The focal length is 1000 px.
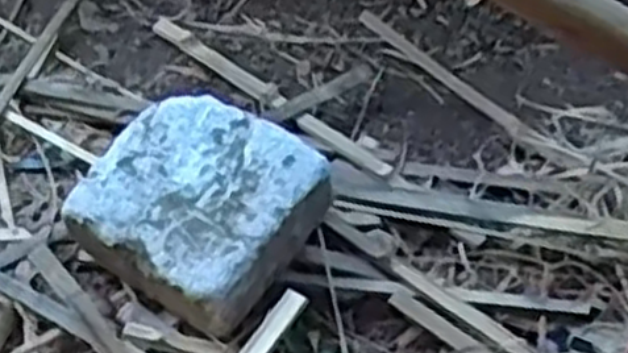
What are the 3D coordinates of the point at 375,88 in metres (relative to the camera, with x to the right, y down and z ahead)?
(0.071, -0.101, 1.182)

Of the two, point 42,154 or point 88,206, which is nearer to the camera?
point 88,206

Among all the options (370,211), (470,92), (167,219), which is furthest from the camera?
(470,92)

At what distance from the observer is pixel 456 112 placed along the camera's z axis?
3.759ft

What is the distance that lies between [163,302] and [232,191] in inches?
4.99

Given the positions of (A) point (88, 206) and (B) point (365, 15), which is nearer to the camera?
(A) point (88, 206)

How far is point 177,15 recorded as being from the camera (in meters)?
1.26

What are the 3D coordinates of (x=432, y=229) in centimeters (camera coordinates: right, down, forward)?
(11.8, 5.4, 102.8)

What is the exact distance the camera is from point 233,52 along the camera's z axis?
1228 mm

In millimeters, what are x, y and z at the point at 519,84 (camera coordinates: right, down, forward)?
(241, -108, 1223)

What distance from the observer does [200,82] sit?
119.3cm

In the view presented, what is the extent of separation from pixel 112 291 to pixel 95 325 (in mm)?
86

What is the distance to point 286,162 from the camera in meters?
0.94

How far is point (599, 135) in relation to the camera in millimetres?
1110

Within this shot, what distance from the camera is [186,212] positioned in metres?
0.92

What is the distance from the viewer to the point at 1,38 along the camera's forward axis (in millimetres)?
1236

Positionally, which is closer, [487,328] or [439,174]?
[487,328]

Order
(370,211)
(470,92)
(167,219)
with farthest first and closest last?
(470,92) → (370,211) → (167,219)

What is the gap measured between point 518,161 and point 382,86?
0.19m

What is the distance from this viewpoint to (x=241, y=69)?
3.906ft

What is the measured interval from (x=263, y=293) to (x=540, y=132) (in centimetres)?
36.4

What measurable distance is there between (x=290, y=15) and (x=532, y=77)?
30.1 centimetres

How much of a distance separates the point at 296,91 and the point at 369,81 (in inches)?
3.33
